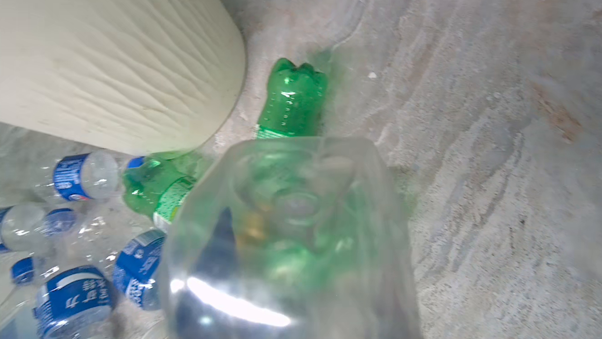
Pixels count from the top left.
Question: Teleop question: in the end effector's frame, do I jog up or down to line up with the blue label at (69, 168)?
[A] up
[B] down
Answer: B

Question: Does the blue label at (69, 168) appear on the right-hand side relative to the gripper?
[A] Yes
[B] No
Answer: B

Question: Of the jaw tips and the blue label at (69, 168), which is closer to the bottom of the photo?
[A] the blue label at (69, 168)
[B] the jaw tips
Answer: B

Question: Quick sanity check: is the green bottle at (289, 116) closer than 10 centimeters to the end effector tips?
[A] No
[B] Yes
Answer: A

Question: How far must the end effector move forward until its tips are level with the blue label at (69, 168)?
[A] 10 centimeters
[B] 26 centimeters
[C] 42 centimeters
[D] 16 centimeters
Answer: B

